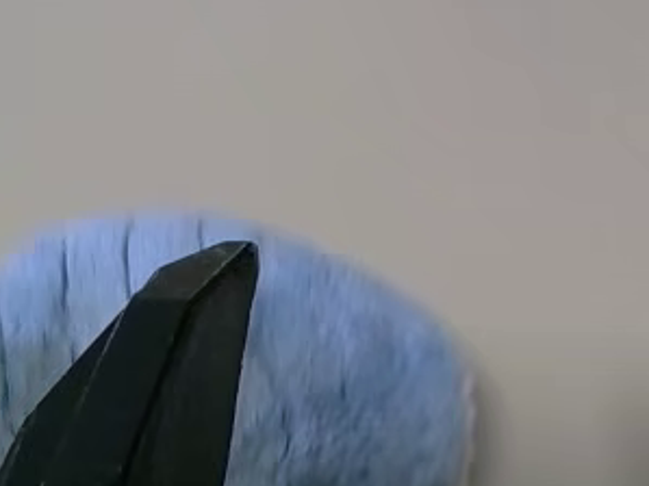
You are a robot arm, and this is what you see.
the spot at 135,437 distance from lens (cm)	8.3
distance from camera to the spot at 582,441 (cm)	22.2
the spot at 98,387 depth (cm)	8.9
depth excess of the spot at 508,365 over the spot at 163,471 (cm)	14.4
measured distance the spot at 144,367 to the spot at 163,471 (cm)	1.1
camera depth of the spot at 144,367 (cm)	9.2
